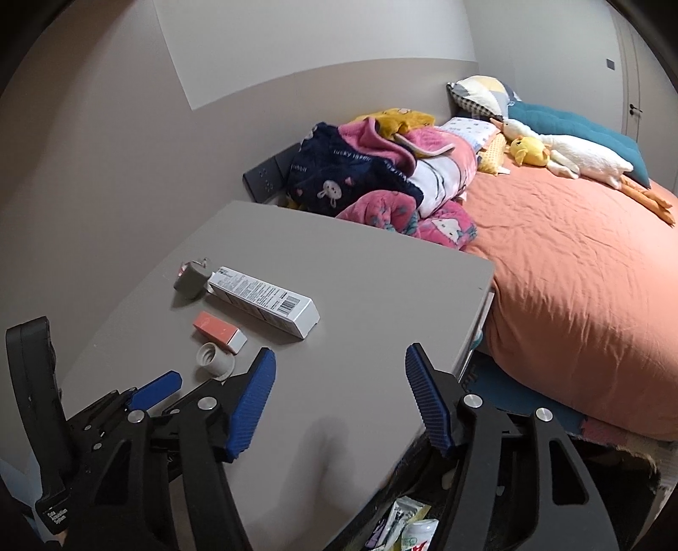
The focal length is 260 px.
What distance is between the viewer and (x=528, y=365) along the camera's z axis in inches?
22.63

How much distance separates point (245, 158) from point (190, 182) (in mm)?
133

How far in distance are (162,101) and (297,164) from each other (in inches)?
12.83

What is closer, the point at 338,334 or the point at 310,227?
the point at 338,334

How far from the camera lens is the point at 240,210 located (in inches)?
17.70

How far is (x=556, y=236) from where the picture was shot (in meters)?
0.578

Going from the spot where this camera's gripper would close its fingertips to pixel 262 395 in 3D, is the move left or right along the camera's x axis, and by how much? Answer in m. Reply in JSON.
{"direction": "left", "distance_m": 0.033}

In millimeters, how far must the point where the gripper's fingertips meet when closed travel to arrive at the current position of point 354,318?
99

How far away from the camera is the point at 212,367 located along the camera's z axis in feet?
0.658

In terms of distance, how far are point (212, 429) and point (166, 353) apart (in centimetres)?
25.3

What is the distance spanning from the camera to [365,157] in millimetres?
456

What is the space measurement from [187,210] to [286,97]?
345 mm

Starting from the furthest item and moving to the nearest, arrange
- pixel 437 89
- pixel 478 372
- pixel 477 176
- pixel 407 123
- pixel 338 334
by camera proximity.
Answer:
pixel 437 89, pixel 477 176, pixel 478 372, pixel 407 123, pixel 338 334

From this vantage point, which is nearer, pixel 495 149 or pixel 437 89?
pixel 495 149

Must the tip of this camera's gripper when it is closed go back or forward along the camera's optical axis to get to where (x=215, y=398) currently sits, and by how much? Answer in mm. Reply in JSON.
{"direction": "back", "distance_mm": 54}

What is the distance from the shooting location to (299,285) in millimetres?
272

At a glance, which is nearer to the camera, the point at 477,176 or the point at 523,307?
the point at 523,307

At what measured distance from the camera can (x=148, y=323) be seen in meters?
0.299

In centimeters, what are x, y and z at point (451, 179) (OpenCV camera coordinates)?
(29.5, -28.2, 61.1)

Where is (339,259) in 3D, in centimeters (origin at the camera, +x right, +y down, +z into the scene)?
(-0.1, -2.8, 28.4)

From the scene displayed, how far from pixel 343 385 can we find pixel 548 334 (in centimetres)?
62.5

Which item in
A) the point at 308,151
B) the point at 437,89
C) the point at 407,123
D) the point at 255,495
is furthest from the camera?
the point at 437,89

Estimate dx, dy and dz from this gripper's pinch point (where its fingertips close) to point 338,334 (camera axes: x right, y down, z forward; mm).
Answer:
(-3, 5, 91)

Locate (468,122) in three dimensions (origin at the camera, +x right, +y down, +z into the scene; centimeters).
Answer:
(70.0, -88.8, 108.8)

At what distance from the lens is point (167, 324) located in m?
0.285

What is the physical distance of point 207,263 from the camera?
292 millimetres

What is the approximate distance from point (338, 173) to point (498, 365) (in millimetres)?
705
